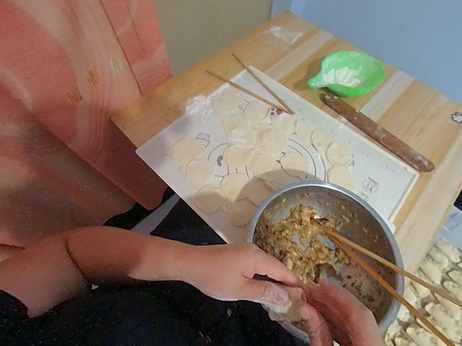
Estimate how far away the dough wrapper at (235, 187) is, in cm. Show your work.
Opposite edges: (243, 173), (226, 198)
Real size ≈ 6.4 cm
Size in the image = sqrt((243 - 226)^2 + (198 - 173)^2) = 30 px
Focal length ≈ 210 px
Distance = focal length * real size / size in the image = 210 * 6.4 / 30 = 44.8 cm
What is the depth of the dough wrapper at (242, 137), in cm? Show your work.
Opposite edges: (226, 137), (255, 137)
Real size ≈ 6.8 cm
Size in the image = 255 - 226 = 29 px
Distance = focal length * real size / size in the image = 210 * 6.8 / 29 = 49.2 cm
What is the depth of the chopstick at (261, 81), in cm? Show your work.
Opposite edges: (232, 53), (294, 114)
Real size ≈ 23.7 cm
Size in the image = sqrt((294 - 232)^2 + (114 - 53)^2) = 87 px
Distance = focal length * real size / size in the image = 210 * 23.7 / 87 = 57.2 cm
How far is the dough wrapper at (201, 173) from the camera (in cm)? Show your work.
Opposite edges: (185, 172), (213, 172)
Real size ≈ 6.1 cm
Size in the image = 213 - 185 = 28 px
Distance = focal length * real size / size in the image = 210 * 6.1 / 28 = 45.8 cm
